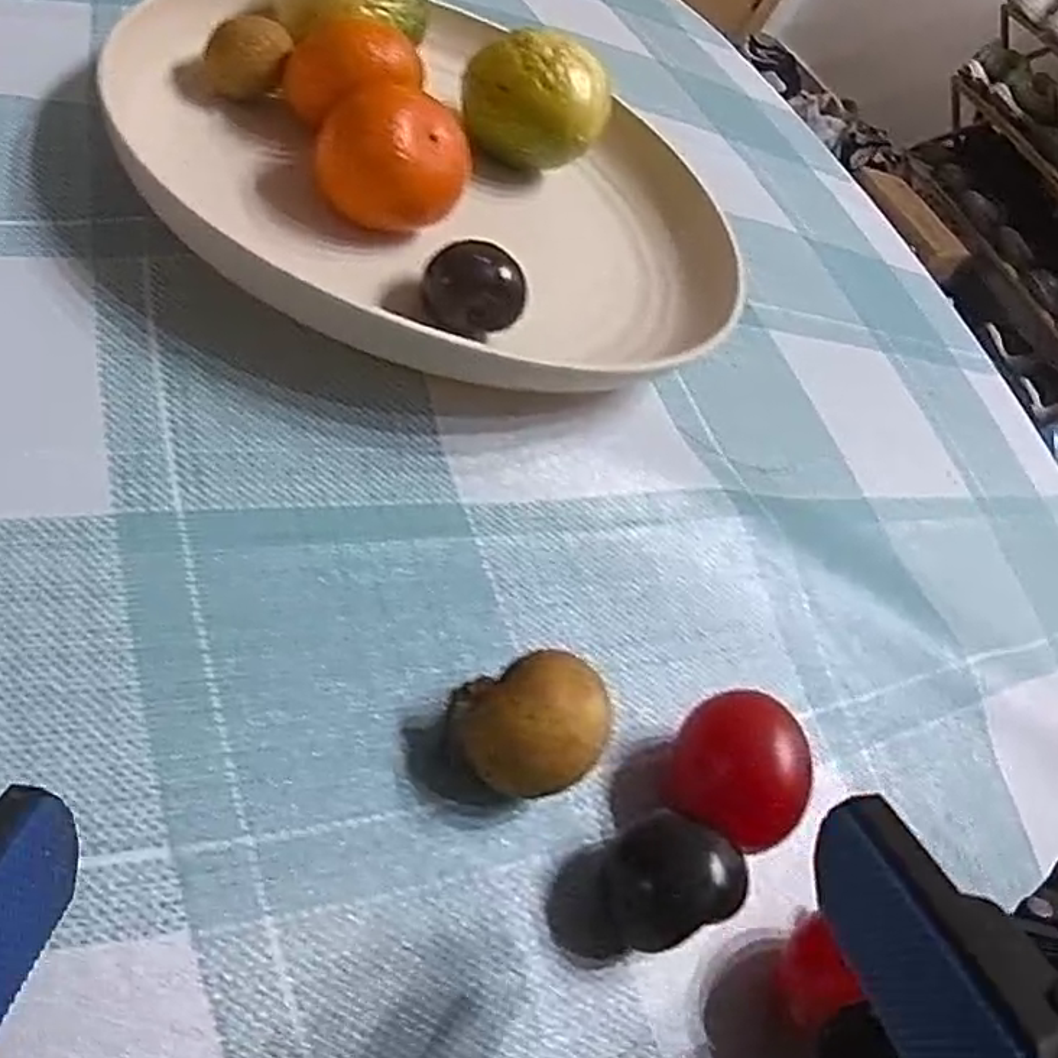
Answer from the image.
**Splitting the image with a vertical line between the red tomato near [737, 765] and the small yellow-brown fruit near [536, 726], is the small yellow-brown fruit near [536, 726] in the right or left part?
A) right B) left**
B) left

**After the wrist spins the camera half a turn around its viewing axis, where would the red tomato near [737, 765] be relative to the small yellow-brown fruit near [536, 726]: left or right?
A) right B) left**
B) left

